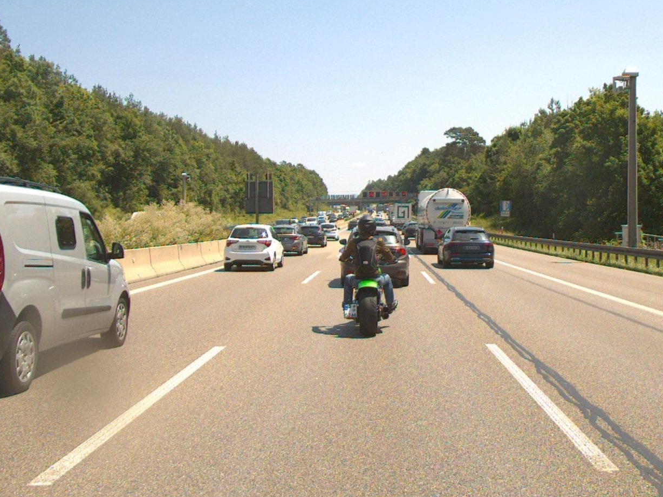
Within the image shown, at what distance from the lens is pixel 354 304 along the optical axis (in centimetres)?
1188

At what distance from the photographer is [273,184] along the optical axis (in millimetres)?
56955

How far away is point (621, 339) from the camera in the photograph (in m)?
11.9

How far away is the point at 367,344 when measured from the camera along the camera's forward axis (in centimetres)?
1138

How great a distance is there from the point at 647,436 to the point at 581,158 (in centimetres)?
6437

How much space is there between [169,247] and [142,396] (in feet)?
66.0

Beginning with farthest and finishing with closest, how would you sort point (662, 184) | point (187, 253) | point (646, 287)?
point (662, 184), point (187, 253), point (646, 287)

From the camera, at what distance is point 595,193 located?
66.8 metres

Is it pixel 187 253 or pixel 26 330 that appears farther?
pixel 187 253

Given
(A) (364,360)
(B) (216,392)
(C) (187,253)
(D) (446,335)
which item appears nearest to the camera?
(B) (216,392)

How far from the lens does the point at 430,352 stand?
1055 cm

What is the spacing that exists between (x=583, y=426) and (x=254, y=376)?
11.8 feet

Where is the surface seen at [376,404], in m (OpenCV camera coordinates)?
(0.38, 1.27, 7.46)

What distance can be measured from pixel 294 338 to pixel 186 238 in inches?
720

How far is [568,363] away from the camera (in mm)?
9725

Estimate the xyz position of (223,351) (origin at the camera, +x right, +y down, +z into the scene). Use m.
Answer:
(-1.31, 1.20, 10.82)

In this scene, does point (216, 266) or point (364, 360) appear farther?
point (216, 266)

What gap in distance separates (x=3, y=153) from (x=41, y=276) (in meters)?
73.2

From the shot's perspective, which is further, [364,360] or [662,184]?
[662,184]

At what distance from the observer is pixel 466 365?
9.63 m

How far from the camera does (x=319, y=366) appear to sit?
9.64 meters

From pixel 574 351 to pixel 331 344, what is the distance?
3071 millimetres

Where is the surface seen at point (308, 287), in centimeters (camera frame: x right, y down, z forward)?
(-57, 90, 2174)
